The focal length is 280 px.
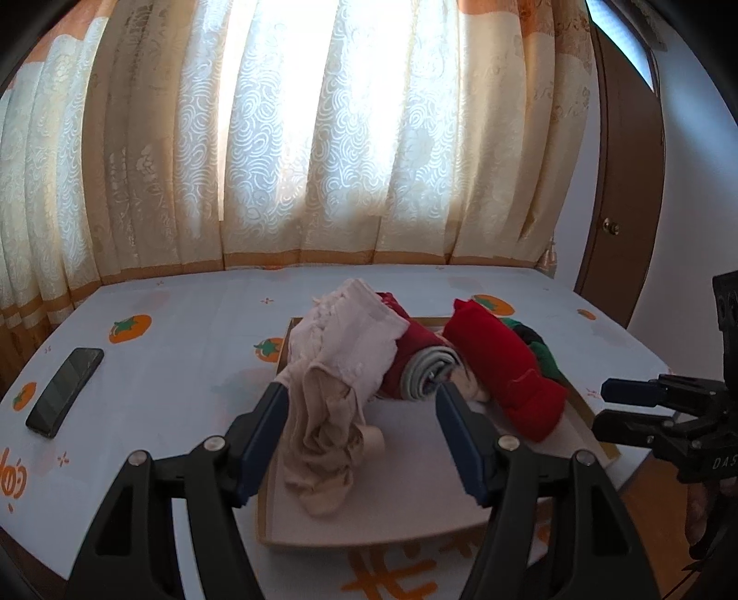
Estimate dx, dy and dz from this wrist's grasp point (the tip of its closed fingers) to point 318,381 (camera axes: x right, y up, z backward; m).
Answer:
(-0.028, -0.008, -0.047)

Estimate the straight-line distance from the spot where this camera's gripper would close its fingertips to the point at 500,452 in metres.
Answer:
0.075

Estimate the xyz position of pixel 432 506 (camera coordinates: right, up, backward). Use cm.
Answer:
(5.2, -13.8, -16.6)

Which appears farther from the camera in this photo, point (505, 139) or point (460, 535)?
point (505, 139)

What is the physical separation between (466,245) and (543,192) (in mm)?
269

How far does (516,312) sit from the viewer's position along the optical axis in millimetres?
448

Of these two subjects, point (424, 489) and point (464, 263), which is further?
point (464, 263)

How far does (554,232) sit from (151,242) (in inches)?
41.51

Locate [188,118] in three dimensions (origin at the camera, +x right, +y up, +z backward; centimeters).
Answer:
(-29.9, 34.1, -32.9)

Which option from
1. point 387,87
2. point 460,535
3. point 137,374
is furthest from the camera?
point 387,87

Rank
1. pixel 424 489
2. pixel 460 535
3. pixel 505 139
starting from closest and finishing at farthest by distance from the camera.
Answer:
pixel 460 535, pixel 424 489, pixel 505 139

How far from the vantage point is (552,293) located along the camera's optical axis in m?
0.543

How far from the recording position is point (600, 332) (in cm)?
40.1

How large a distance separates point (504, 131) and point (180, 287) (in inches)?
28.93

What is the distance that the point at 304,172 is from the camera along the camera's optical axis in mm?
461

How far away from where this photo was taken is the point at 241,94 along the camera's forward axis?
33.9 centimetres

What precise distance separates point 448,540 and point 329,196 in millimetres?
527

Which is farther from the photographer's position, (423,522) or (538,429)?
(538,429)

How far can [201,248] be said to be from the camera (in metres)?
0.488

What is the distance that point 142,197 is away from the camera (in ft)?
1.264

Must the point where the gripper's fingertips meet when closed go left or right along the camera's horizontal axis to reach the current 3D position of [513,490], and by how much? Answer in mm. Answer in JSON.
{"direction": "right", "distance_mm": 39}

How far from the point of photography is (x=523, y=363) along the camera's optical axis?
0.696ft

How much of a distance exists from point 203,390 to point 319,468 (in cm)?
15.2

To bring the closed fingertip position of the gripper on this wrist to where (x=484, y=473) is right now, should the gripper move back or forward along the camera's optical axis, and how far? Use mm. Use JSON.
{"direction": "back", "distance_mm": 65}

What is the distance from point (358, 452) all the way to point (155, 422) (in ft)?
0.633

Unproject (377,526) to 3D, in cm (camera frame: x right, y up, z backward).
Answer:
(1.1, -14.3, -15.2)

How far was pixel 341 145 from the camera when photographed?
43.7 cm
